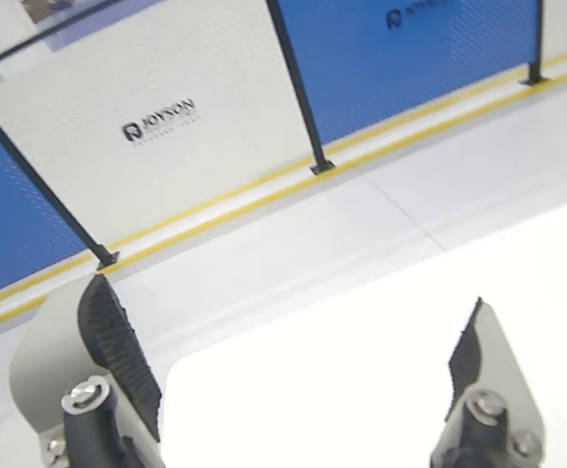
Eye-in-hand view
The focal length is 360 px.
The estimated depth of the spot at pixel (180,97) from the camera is 1.96 m.
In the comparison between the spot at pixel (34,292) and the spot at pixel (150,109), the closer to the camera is the spot at pixel (150,109).
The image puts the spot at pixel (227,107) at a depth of 2.03 m.
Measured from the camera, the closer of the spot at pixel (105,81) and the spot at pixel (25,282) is the spot at pixel (105,81).
